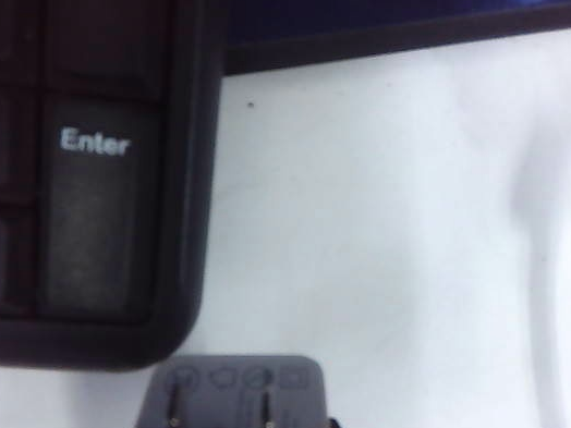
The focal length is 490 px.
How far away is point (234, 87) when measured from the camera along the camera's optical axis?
0.122m

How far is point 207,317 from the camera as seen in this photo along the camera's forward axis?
125mm

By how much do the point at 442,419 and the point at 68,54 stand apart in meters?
0.128

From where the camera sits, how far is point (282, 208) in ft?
0.416

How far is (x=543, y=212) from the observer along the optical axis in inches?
5.42

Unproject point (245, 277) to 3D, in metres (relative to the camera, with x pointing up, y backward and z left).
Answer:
(-0.016, -0.126, 0.010)

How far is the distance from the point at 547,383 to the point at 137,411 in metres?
0.114

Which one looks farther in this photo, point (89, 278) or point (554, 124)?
point (554, 124)

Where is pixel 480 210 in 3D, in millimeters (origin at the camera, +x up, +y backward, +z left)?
(1, -135, -53)

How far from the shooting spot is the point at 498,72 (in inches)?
5.24

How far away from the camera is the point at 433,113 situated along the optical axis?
131mm

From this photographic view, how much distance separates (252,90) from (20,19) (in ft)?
0.185

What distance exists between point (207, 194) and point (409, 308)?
7.0cm

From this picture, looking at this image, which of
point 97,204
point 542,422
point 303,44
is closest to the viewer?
point 97,204

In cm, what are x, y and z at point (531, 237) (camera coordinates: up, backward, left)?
(-0.7, -13.8, -6.8)

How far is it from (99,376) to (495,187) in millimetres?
114

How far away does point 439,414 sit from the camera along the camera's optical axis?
137 millimetres

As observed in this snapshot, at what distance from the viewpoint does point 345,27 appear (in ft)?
0.396

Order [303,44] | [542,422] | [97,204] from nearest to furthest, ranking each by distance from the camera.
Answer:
1. [97,204]
2. [303,44]
3. [542,422]

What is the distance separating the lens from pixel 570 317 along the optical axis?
14.1cm

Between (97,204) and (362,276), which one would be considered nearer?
(97,204)

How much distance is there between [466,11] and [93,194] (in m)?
0.100

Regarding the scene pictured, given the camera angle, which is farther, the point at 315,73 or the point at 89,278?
the point at 315,73
